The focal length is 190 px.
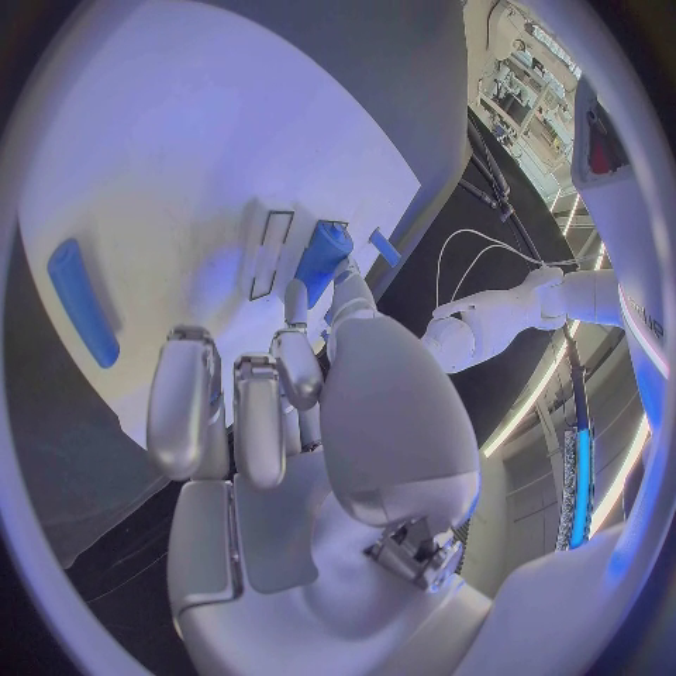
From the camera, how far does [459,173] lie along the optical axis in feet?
1.35

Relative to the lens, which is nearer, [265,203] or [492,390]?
[265,203]

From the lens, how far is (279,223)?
0.10m

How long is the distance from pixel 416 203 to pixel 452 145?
0.12m

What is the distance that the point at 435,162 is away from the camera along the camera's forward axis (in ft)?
0.77

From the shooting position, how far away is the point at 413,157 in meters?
0.18

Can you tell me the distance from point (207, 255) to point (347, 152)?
105 mm

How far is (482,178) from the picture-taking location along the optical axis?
0.47 metres

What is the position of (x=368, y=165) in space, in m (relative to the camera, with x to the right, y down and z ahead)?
(0.031, -0.115, 0.133)

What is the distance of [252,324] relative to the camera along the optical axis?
0.542 ft

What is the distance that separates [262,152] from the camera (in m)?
0.07

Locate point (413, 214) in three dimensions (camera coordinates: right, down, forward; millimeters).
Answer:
(164, -196, 330)

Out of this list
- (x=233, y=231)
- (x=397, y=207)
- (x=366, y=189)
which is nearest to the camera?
(x=233, y=231)

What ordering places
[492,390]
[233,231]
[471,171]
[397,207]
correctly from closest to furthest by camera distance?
[233,231], [397,207], [471,171], [492,390]

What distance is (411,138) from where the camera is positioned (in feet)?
0.49

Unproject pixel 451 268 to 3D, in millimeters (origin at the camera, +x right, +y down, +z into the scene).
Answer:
(457, -210, 621)

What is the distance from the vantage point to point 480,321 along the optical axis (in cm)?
29.0

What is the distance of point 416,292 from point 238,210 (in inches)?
30.12

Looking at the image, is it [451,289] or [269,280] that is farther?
[451,289]

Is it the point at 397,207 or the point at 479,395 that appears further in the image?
the point at 479,395

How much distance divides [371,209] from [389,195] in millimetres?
35

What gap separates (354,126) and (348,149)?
1.5 centimetres
